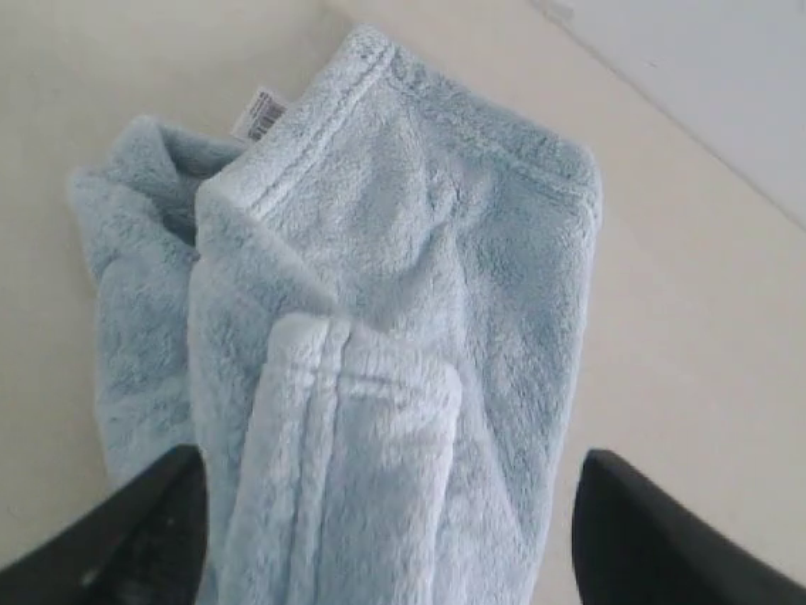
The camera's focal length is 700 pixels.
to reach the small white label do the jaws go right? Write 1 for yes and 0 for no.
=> 0
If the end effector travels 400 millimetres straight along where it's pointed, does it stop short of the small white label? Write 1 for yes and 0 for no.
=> 0
